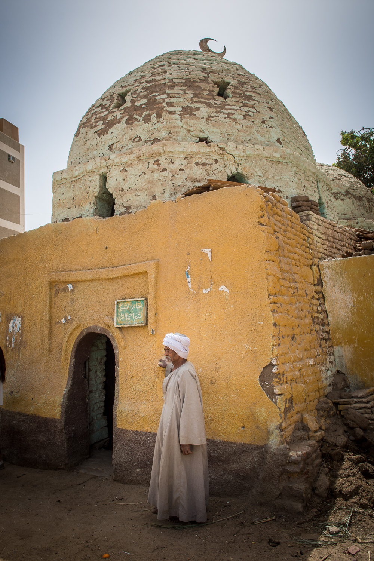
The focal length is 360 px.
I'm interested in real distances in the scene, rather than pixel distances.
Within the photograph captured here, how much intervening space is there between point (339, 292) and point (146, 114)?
4.58 meters

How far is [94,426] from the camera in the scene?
550cm

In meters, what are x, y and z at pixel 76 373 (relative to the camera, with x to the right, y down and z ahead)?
(-1.53, 1.29, 4.93)

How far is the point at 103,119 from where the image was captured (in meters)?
6.96

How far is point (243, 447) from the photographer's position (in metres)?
3.33

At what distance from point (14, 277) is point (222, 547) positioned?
471 cm

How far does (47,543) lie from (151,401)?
1532mm

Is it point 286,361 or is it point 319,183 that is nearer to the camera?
point 286,361

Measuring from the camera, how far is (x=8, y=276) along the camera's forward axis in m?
5.75

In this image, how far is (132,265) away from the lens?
14.5 feet

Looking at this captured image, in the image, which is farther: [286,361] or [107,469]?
[107,469]

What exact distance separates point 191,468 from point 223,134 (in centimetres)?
534

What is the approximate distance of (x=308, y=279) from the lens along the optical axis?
4.45 meters

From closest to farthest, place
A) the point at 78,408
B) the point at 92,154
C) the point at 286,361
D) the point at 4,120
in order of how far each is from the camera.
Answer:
the point at 286,361 < the point at 78,408 < the point at 92,154 < the point at 4,120

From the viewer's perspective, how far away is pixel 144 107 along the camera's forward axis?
6.55 m

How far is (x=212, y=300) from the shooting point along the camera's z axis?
3734 millimetres

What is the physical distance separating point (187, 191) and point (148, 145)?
5.47 ft

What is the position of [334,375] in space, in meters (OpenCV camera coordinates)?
(1.85, 1.19, 4.45)

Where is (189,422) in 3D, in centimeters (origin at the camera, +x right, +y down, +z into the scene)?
(2, 123, 308)

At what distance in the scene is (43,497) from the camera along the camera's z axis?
408cm

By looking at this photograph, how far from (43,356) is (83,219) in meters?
2.04

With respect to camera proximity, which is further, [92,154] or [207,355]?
[92,154]

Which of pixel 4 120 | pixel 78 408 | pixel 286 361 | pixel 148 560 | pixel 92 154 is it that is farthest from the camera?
pixel 4 120
